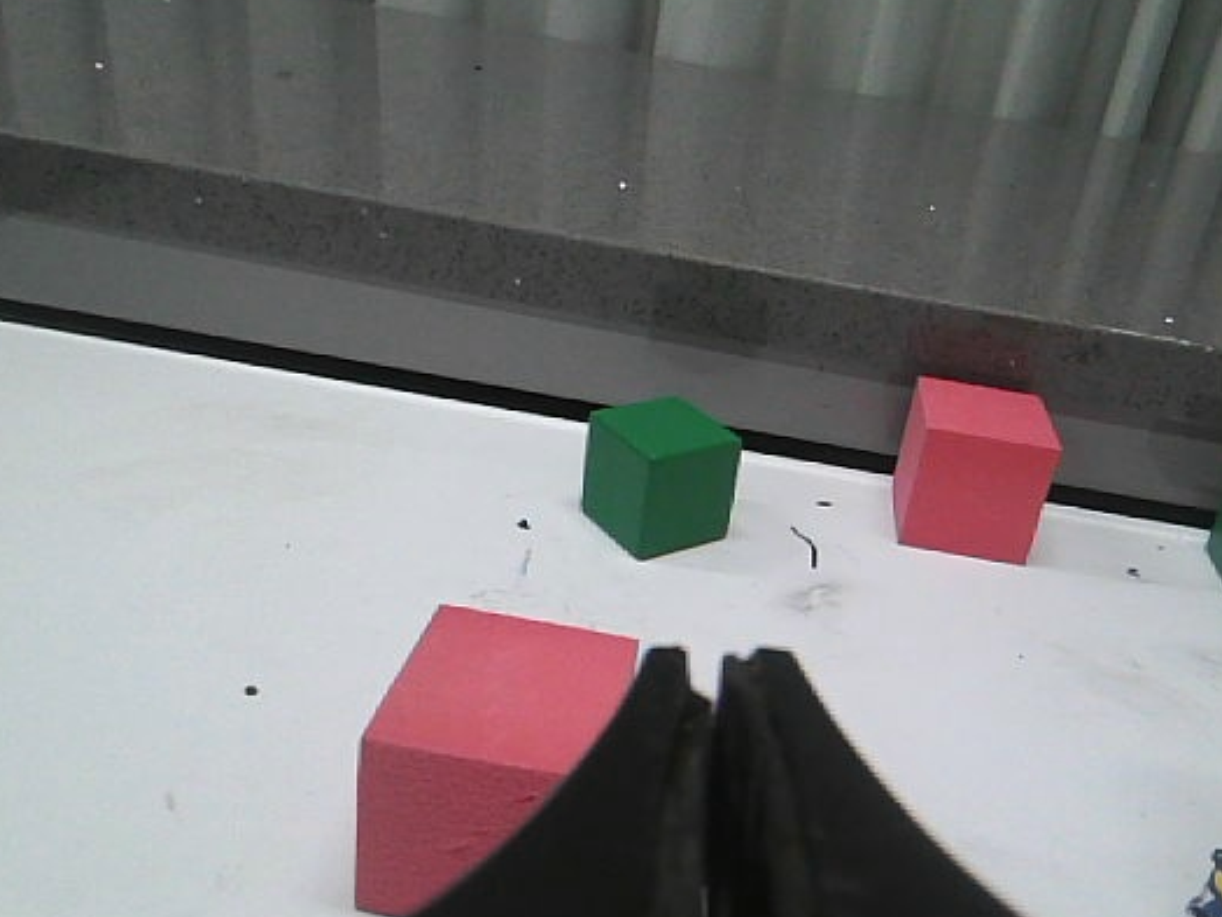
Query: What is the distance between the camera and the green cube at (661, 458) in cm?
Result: 46.0 cm
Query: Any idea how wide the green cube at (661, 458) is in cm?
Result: 6.3 cm
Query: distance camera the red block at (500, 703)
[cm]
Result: 29.2 cm
